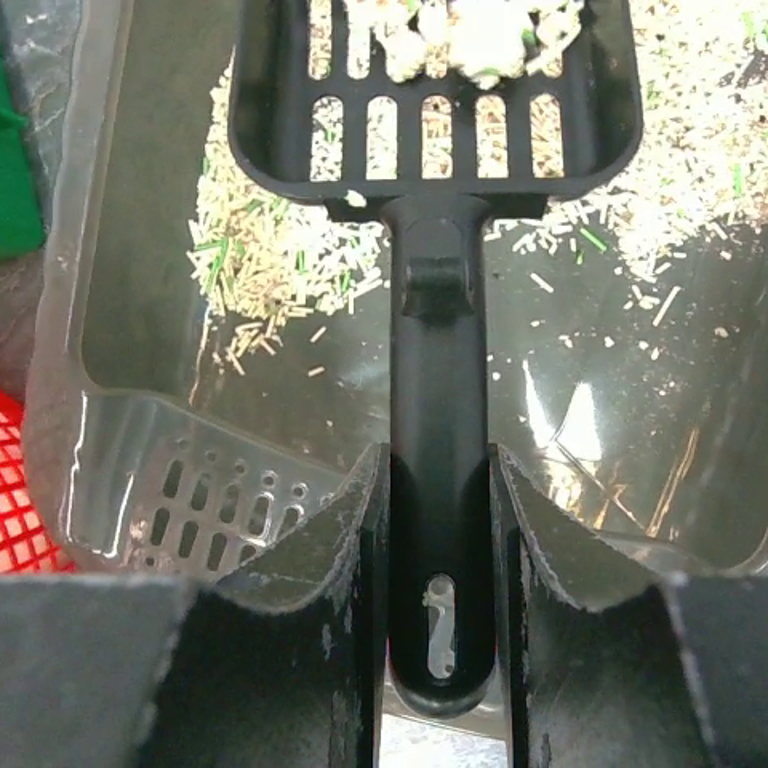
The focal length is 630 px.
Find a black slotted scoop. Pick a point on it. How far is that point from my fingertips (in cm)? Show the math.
Where the fingertips would meet: pixel (440, 461), depth ≈ 14.9 cm
Black slotted scoop: pixel (440, 520), depth ≈ 12.9 cm
Forward = object depth − fingertip depth = 12.9 − 14.9 = -2.0 cm
Right of the fingertips ≈ 0.0 cm
Down from the fingertips ≈ 1.0 cm
Distance = √(forward² + right² + down²) = √((-2.0)² + 0.0² + 1.0²) = 2.2 cm
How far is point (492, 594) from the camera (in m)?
0.13
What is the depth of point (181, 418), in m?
0.20
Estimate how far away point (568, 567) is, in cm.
8.1
